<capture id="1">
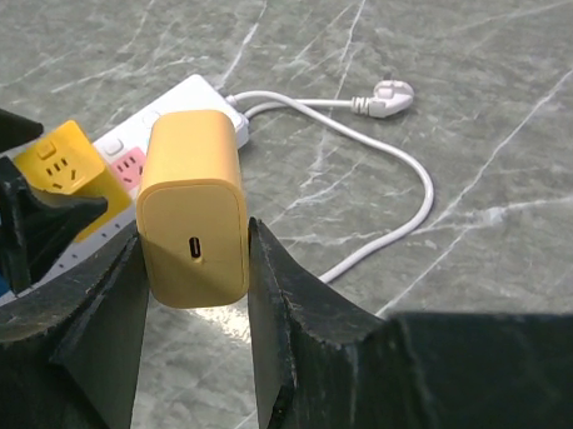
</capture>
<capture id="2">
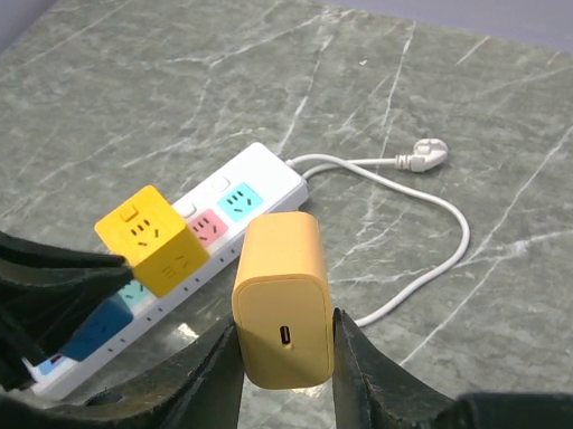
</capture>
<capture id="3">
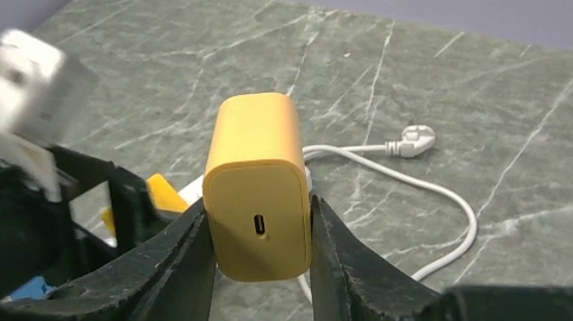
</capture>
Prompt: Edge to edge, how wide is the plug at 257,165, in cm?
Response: 2.8 cm or so.

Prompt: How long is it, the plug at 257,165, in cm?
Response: 5.8 cm or so.

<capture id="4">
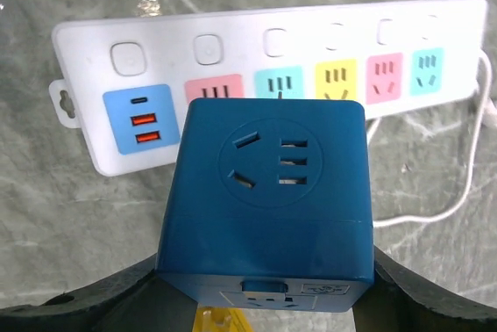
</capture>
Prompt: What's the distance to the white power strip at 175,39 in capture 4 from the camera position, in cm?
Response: The white power strip at 175,39 in capture 4 sits about 18.1 cm away.

